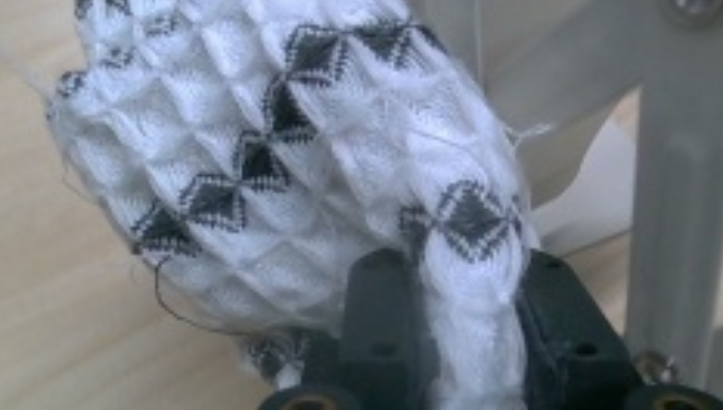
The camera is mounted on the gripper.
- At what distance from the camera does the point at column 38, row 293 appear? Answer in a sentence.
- Its depth is about 20.6cm.
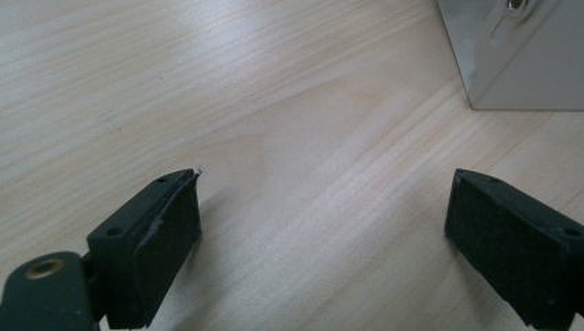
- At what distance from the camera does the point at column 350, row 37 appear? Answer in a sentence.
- Its depth is about 16.1cm.
